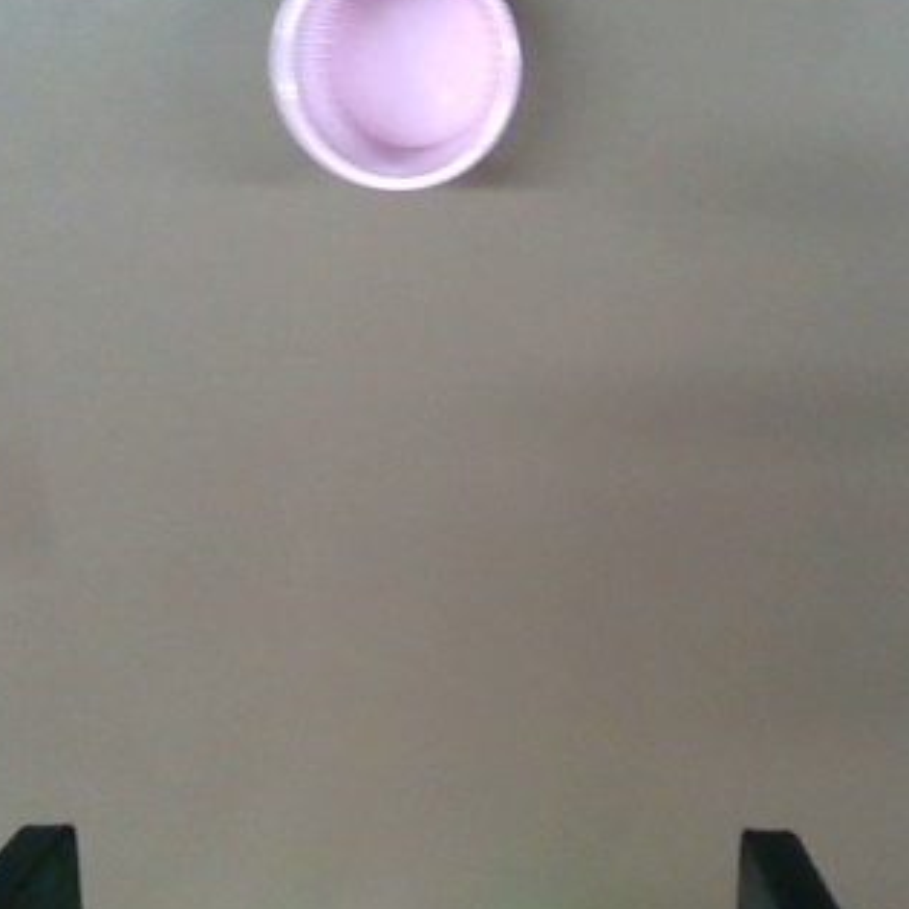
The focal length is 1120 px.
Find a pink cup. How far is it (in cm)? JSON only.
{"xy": [393, 64], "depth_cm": 49.9}
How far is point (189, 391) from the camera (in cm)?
55.8
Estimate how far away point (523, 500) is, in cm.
57.9
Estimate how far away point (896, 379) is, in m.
0.554
